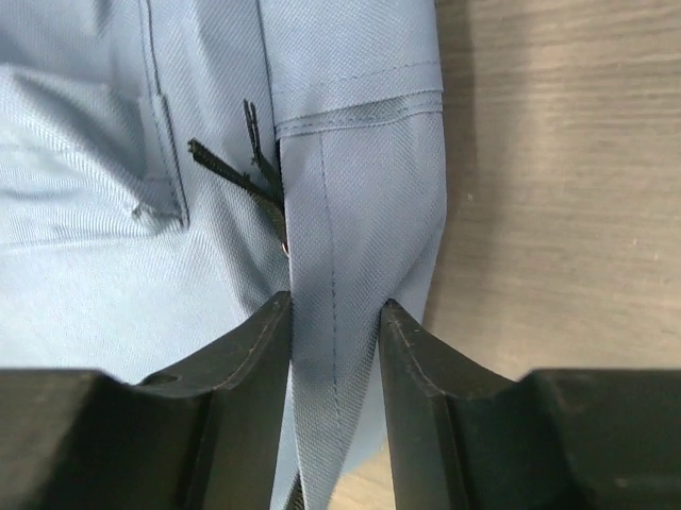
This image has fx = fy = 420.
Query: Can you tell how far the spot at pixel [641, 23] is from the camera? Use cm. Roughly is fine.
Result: 14 cm
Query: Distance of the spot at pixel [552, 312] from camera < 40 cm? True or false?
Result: true
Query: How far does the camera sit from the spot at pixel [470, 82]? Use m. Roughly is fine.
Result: 0.17 m
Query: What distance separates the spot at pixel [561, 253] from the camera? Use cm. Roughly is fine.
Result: 16 cm
